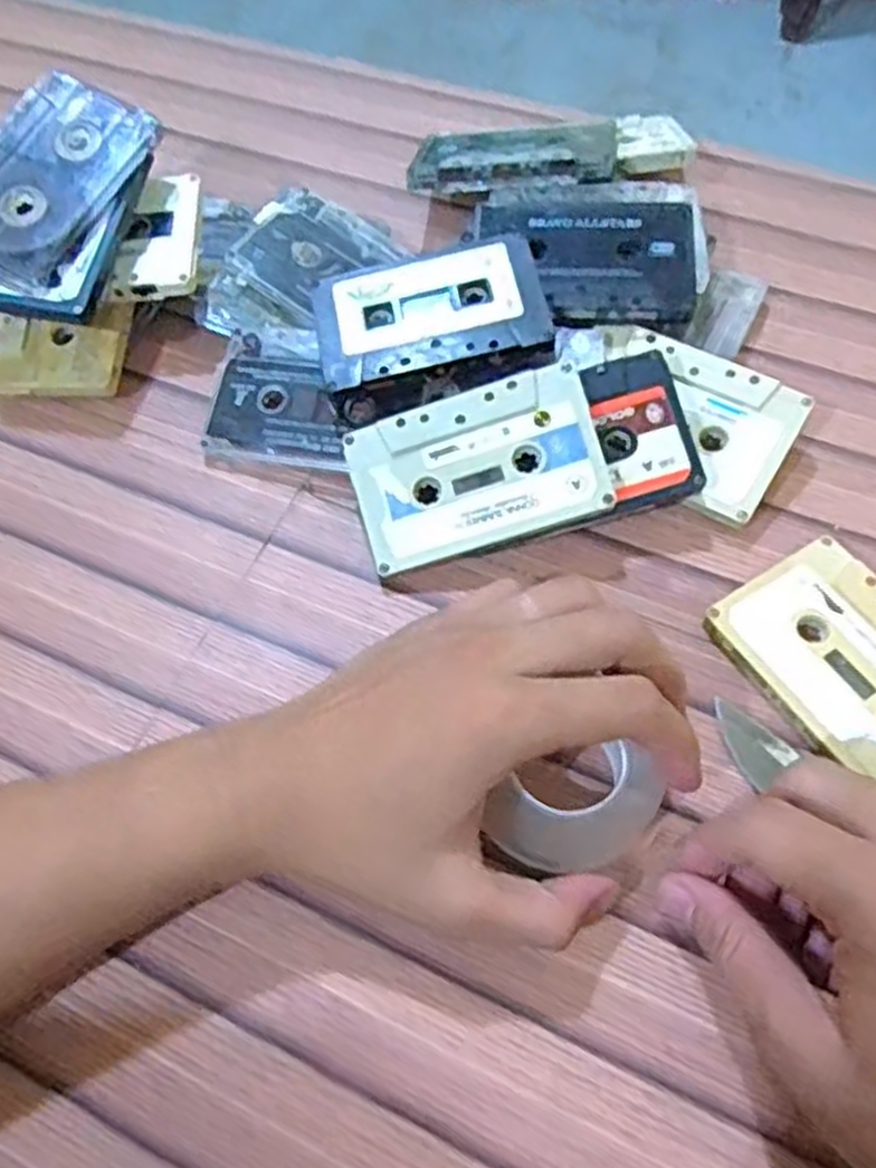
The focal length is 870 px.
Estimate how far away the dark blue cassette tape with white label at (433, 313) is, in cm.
38.6
